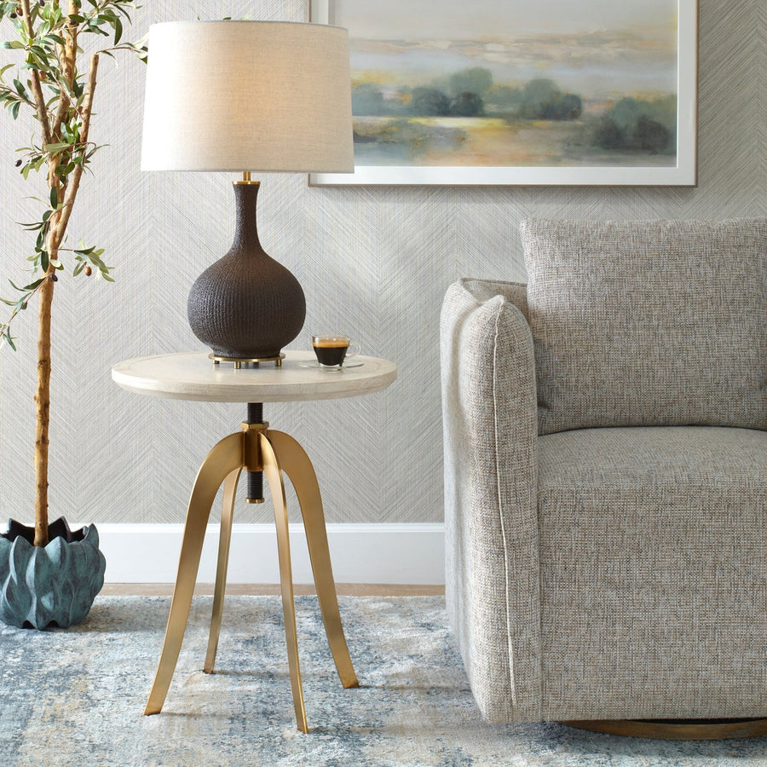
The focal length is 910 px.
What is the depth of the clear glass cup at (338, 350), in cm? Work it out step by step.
Opposite edges: (313, 348), (359, 348)
Real size ≈ 9.1 cm
Size in pixels = 359 − 313 = 46 px
Depth = focal length × real size ÷ size in pixels = 910 × 9.1 ÷ 46 = 180.0 cm
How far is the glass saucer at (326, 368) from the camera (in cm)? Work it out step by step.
Opposite edges: (298, 366), (364, 364)
Real size ≈ 13.4 cm
Size in pixels = √((364 − 298)² + (366 − 364)²) = 66 px
Depth = focal length × real size ÷ size in pixels = 910 × 13.4 ÷ 66 = 184.8 cm
